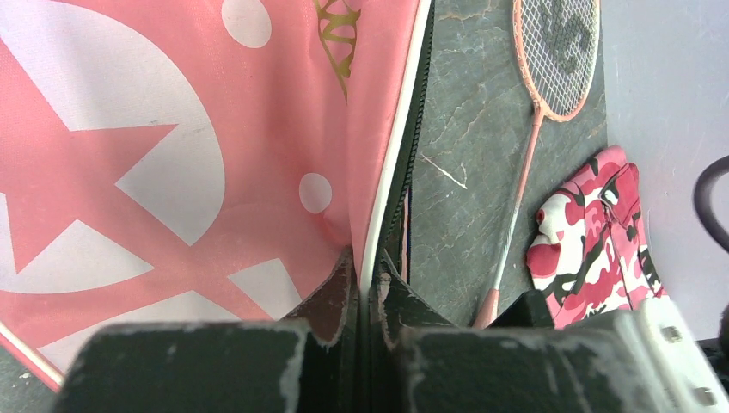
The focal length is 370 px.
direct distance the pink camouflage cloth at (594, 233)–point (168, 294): 482 mm.
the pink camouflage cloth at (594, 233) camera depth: 471 mm.
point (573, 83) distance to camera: 473 mm.
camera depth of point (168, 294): 182 mm.
